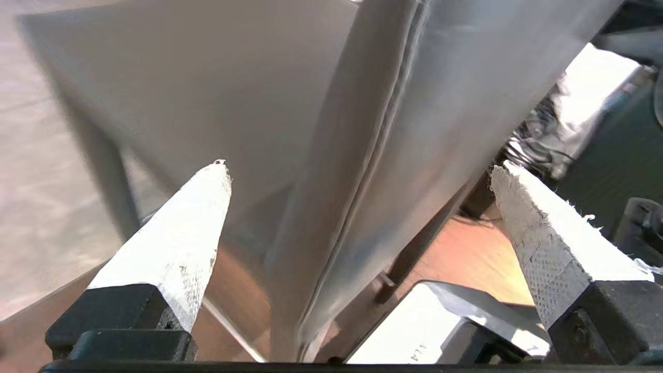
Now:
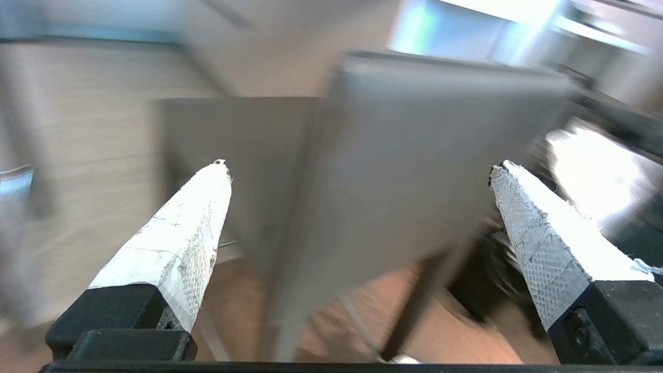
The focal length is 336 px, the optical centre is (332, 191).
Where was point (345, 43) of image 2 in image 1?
out of view
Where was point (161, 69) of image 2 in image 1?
out of view
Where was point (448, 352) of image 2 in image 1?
[447, 253]
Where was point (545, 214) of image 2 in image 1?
on the gripper
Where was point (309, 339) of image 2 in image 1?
hidden
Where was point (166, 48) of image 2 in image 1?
out of view
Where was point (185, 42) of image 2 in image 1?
out of view
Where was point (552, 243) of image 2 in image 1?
on the gripper
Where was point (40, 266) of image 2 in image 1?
out of view
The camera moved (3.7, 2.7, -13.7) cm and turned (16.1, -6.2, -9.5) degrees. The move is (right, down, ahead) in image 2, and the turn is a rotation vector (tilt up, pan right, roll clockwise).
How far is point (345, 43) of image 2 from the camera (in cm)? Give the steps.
In image 1: out of view, so can't triangulate
Estimated depth ≈ 100.3 cm
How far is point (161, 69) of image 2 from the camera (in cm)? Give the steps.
In image 1: out of view, so can't triangulate
Estimated depth ≈ 190.6 cm
